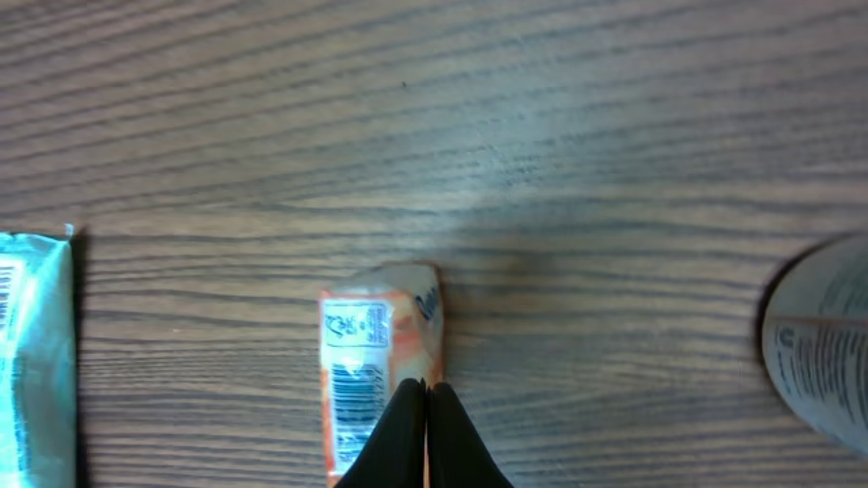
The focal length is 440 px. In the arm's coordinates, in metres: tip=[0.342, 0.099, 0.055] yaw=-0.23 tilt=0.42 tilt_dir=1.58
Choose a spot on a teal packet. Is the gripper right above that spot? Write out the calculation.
Teal packet: at (37, 332)
Spot straight below the gripper: (448, 336)
Error right in the image ~ -0.149 m
Error up in the image ~ -0.002 m
Image right, in the arm's axes = (cos(yaw), sin(yaw)) = (cos(-0.23), sin(-0.23)) = (0.974, -0.228)
Image up, in the arm's axes = (-sin(yaw), cos(yaw)) = (0.228, 0.974)
Move = error right * image right + error up * image up = -0.149 * (0.974, -0.228) + (-0.002) * (0.228, 0.974) = (-0.146, 0.032) m
New position = tip + move = (0.342, 0.099) + (-0.146, 0.032) = (0.196, 0.131) m
Distance to move = sqrt((-0.146)**2 + 0.032**2) = 0.149 m
Lined up (within 0.02 m)? 0.149 >= 0.02, so no
